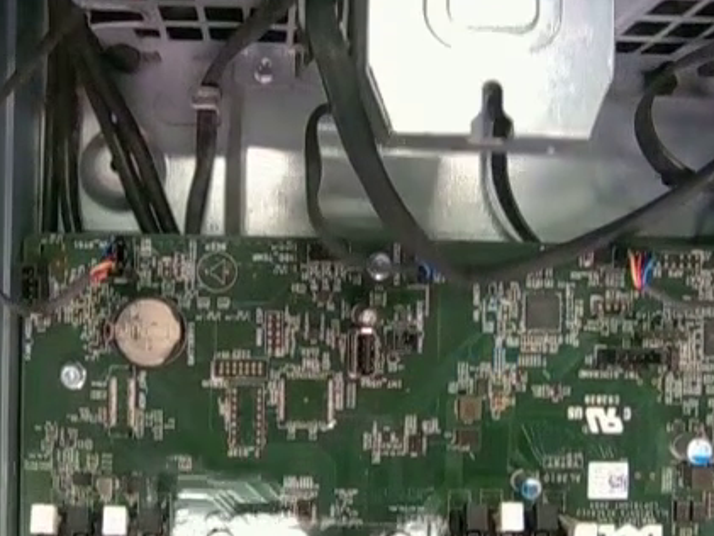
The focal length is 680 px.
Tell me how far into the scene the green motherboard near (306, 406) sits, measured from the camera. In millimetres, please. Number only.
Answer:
209
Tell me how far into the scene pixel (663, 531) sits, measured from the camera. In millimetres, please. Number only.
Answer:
221
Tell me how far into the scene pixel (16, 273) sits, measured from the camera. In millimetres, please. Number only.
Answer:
195
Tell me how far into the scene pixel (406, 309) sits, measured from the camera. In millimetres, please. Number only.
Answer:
216
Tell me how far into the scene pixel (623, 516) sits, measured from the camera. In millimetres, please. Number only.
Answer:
219
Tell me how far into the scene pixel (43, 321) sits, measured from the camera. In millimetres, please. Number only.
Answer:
201
